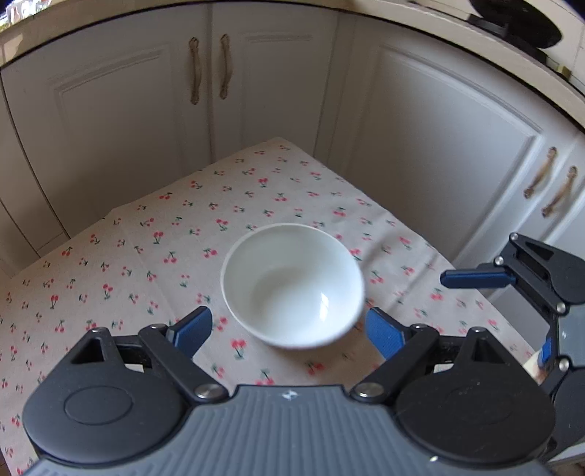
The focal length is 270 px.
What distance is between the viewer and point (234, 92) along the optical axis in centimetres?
51.5

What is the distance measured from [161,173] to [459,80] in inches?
26.88

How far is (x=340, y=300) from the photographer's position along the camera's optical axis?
0.747ft

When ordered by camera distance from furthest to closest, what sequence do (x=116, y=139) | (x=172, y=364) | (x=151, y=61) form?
(x=116, y=139)
(x=151, y=61)
(x=172, y=364)

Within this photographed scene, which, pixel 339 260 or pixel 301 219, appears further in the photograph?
pixel 301 219

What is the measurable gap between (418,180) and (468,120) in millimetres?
226

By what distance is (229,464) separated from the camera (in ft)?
0.120

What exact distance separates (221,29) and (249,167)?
1.004 feet

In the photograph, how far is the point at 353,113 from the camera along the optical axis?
69.4 centimetres

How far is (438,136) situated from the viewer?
546mm

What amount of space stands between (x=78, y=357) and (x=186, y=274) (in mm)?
193

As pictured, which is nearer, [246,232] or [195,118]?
[246,232]

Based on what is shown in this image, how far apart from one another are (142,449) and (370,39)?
2.512 ft

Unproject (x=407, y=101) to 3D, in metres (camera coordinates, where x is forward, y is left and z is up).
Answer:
(0.555, -0.287, 0.350)

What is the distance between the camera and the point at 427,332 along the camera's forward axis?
0.094 meters

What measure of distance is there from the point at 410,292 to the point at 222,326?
191 millimetres

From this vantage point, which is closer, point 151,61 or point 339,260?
point 339,260

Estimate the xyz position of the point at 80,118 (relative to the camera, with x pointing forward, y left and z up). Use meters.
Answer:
(0.317, 0.351, 0.212)

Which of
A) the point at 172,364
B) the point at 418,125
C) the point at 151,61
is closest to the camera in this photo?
the point at 172,364

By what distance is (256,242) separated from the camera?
229 millimetres

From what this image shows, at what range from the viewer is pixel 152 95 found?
0.397 meters

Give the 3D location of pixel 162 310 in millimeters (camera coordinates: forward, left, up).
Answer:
(228, 118, -60)

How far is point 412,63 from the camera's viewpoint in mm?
483
